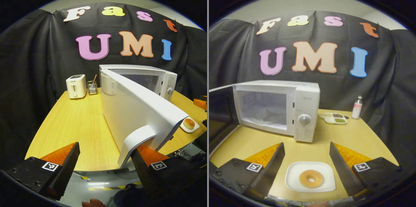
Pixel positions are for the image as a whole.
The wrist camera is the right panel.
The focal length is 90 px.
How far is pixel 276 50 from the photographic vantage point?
2.186ft

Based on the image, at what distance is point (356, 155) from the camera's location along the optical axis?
9.3cm

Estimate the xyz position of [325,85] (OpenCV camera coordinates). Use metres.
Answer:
(0.108, -0.177, 0.769)

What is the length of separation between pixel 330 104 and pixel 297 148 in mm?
566

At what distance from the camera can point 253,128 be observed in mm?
420

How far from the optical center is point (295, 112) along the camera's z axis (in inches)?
12.89

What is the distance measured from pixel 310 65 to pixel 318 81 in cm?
17.6

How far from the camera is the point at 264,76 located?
0.747 metres

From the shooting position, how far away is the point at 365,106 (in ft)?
2.645

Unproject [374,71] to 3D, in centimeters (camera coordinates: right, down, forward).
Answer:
(59.1, -34.4, 67.7)

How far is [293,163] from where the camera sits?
0.827ft

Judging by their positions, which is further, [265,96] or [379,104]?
[379,104]

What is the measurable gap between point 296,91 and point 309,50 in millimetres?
596

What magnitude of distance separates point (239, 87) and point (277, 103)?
0.305m

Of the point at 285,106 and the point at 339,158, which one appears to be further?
the point at 285,106

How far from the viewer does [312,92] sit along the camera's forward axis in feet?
0.987

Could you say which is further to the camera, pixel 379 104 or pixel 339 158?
pixel 379 104

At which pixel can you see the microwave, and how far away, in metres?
[279, 109], 0.596 metres
